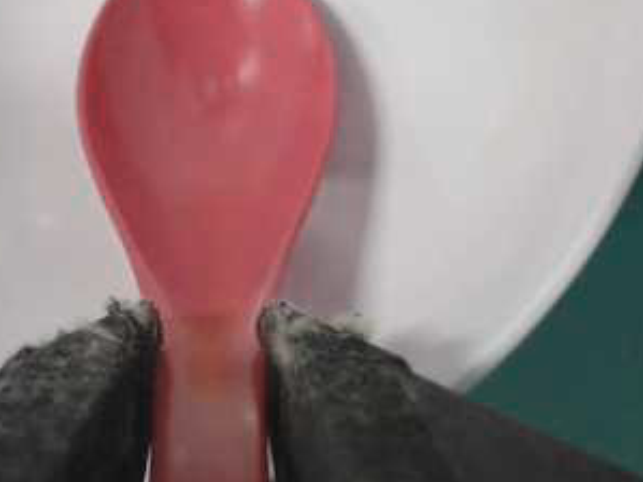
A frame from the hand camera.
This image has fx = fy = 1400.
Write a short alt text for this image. Close-up of a red spoon held between two dark gripper fingers above a white dish.
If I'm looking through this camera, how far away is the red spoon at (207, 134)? 0.196 metres
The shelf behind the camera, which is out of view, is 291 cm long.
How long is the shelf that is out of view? The shelf is 291 cm long.
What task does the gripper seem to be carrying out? gripping a spoon
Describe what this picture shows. A gripper with dark, worn fingers holds a pinkish-red spoon by its handle over a white dish on a green surface.
